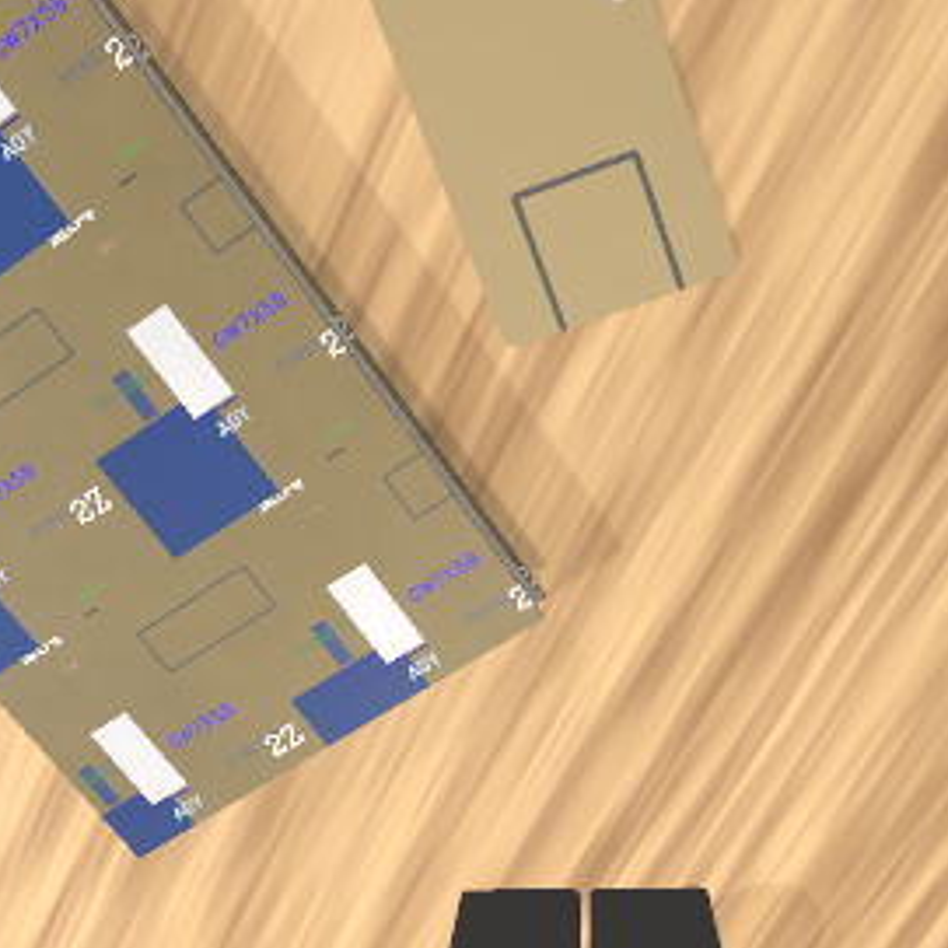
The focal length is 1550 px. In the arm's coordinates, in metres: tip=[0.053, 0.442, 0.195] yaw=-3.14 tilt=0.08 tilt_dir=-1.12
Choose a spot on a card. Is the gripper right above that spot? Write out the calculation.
Card: at (550, 106)
Where the gripper would land: (615, 304)
Error right in the picture ≈ -0.013 m
Error up in the picture ≈ 0.041 m
Picture right, in the arm's axes = (cos(yaw), sin(yaw)) = (cos(-3.14), sin(-3.14)) = (-1.000, -0.002)
Picture up, in the arm's axes = (-sin(yaw), cos(yaw)) = (0.002, -1.000)
Move = error right × picture right + error up × picture up = -0.013 × (-1.000, -0.002) + 0.041 × (0.002, -1.000) = (0.013, -0.041) m
New position = tip + move = (0.053, 0.442) + (0.013, -0.041) = (0.066, 0.401) m
Distance to move = √(0.013² + (-0.041)²) = 0.043 m
Lined up (within 0.02 m)? 0.043 ≥ 0.02, so no
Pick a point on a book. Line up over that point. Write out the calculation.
Book: at (89, 400)
Where the gripper would land: (615, 304)
Error right in the picture ≈ -0.114 m
Error up in the picture ≈ -0.020 m
Picture right, in the arm's axes = (cos(yaw), sin(yaw)) = (cos(-3.14), sin(-3.14)) = (-1.000, -0.002)
Picture up, in the arm's axes = (-sin(yaw), cos(yaw)) = (0.002, -1.000)
Move = error right × picture right + error up × picture up = -0.114 × (-1.000, -0.002) + (-0.020) × (0.002, -1.000) = (0.114, 0.020) m
New position = tip + move = (0.053, 0.442) + (0.114, 0.020) = (0.167, 0.462) m
Distance to move = √(0.114² + 0.020²) = 0.116 m
Lined up to begin with (within 0.02 m)? 0.116 ≥ 0.02, so no
